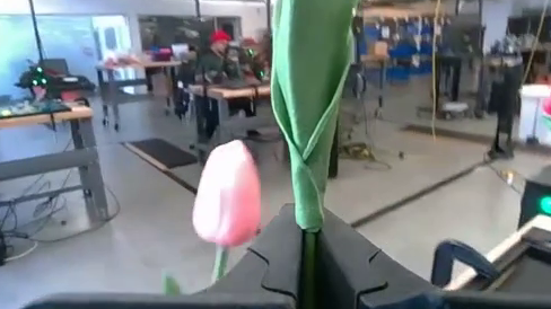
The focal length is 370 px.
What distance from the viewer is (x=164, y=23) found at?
5.016 metres

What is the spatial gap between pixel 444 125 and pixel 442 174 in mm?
1863

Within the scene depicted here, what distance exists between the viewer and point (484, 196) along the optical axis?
9.536 feet

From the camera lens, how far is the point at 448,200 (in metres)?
2.892

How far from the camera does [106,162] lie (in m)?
4.101

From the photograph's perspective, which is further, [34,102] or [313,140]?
[34,102]

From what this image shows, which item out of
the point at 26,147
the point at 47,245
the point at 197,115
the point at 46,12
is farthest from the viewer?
the point at 46,12

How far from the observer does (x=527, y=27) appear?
4643 millimetres

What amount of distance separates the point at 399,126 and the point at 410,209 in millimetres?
2635

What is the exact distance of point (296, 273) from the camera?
0.066 m

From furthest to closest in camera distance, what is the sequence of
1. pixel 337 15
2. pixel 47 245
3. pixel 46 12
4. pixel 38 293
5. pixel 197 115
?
1. pixel 46 12
2. pixel 197 115
3. pixel 47 245
4. pixel 38 293
5. pixel 337 15

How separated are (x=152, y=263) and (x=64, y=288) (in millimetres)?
472

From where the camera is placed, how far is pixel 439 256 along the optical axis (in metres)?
0.617

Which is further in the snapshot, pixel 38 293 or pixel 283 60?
pixel 38 293

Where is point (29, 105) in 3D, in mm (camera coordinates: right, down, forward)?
(-1689, -338, 2484)

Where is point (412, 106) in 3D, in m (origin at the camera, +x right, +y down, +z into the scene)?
(2.050, -0.717, 5.488)

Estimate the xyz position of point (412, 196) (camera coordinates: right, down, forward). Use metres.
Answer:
(1.108, 0.343, 2.957)

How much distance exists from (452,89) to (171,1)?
161.34 inches

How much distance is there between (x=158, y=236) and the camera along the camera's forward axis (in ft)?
8.135

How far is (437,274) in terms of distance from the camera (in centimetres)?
62.3

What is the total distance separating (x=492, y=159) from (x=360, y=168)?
4.428ft

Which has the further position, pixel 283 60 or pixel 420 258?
pixel 420 258

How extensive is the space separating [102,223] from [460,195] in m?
2.799
